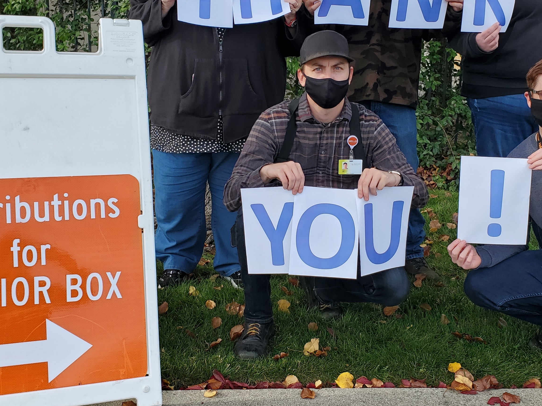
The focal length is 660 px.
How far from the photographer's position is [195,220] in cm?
422

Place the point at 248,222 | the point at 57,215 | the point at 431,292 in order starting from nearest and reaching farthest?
1. the point at 57,215
2. the point at 248,222
3. the point at 431,292

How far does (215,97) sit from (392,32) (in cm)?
116

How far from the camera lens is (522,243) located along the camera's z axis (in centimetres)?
316

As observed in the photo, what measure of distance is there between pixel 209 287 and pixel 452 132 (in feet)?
13.8

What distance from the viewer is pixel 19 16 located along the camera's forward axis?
2.49 m

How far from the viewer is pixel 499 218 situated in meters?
3.14

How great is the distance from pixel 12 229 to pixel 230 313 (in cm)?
153

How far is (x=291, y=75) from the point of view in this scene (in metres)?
6.99

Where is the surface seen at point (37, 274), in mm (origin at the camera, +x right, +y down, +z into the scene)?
(-905, 277, 2616)

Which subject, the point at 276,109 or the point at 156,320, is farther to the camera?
the point at 276,109

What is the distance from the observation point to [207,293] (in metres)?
4.05

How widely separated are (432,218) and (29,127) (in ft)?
13.4

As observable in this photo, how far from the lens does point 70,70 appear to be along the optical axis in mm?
2598

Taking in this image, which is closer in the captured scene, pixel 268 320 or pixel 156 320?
pixel 156 320

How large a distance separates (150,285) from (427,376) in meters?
1.38

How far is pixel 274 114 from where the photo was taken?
11.1 ft

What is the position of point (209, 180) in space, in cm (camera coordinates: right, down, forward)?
(-38, -14, 415)

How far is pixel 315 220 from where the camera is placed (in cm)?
314

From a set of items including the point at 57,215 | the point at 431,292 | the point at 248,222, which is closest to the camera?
the point at 57,215

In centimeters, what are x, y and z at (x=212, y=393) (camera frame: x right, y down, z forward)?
(-25, 82, 290)

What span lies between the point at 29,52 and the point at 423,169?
547 cm

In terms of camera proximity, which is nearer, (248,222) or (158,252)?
(248,222)
